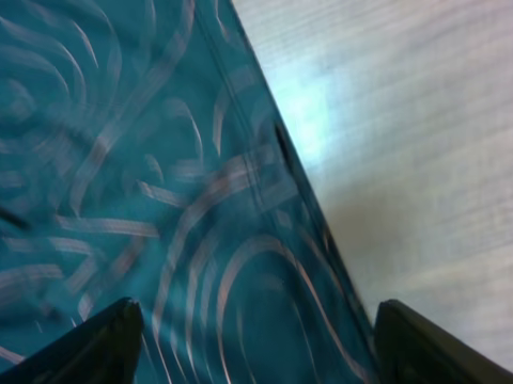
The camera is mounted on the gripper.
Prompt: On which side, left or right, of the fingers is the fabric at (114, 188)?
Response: Left

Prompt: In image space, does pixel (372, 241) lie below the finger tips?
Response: No

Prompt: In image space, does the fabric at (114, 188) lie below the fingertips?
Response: No

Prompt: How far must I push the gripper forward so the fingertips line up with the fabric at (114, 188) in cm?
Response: ~10.0 centimeters

